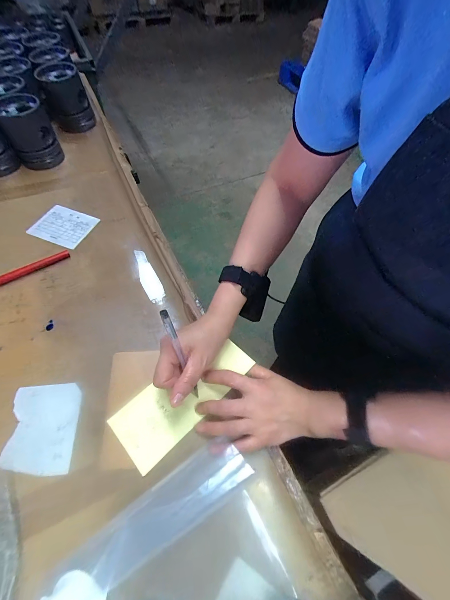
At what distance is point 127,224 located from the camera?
530mm

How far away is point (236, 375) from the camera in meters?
0.340

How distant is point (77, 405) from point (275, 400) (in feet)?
0.846

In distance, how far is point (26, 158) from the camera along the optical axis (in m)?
0.619

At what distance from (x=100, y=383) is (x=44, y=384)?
73 millimetres

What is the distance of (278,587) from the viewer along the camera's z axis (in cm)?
26.5

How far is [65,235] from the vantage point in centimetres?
51.3

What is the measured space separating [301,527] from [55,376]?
361 millimetres

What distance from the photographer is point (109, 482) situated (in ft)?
1.013

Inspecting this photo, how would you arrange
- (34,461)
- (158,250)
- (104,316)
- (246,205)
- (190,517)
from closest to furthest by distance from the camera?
1. (190,517)
2. (34,461)
3. (104,316)
4. (158,250)
5. (246,205)

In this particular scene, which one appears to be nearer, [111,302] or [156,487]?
[156,487]

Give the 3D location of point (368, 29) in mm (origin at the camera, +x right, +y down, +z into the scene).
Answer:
(94, -176, 175)

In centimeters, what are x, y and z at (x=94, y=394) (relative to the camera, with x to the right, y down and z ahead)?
(-17.7, 12.8, 36.3)

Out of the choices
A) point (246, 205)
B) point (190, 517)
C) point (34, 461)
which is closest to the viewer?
point (190, 517)

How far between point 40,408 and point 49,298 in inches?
6.83

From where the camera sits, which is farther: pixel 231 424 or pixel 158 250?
pixel 158 250

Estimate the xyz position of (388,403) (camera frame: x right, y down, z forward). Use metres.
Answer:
(0.183, 0.117, 0.301)

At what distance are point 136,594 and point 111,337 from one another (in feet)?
0.939

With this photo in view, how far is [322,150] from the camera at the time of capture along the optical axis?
283mm

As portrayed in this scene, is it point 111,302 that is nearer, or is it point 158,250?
point 111,302

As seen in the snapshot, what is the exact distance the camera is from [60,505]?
29.6 centimetres

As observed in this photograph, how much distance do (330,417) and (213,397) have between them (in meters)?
0.146

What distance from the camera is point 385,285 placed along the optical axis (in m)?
0.349
